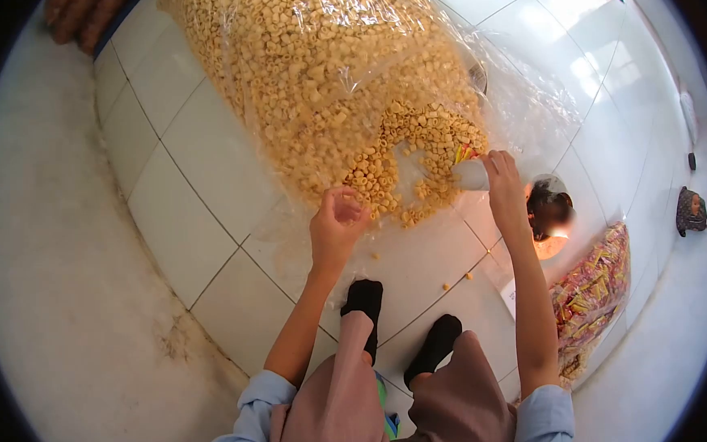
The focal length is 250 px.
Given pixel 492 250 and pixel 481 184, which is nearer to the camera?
pixel 481 184

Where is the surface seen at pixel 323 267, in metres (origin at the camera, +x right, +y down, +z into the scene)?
(-0.042, 0.064, 0.337)

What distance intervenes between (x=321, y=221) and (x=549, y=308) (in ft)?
1.09

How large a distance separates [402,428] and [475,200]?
0.62m

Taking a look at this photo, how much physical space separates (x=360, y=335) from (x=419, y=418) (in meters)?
0.21

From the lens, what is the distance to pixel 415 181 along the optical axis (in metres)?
0.48

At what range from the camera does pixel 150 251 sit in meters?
0.53

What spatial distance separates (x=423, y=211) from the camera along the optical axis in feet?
1.51

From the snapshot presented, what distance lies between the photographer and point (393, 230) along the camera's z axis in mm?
470

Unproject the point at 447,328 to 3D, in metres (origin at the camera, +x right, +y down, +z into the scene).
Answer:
(0.216, 0.246, 0.503)

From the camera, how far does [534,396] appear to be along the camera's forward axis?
17.0cm

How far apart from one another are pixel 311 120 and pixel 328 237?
0.19m

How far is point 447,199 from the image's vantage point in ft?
1.50

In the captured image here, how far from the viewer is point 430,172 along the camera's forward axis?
1.559 ft

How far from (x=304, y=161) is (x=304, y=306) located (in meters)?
0.23

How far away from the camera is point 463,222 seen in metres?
0.47

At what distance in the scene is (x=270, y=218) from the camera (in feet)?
1.35

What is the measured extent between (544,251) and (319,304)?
0.52 meters

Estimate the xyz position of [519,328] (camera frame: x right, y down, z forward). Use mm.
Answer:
(239, 154, 273)
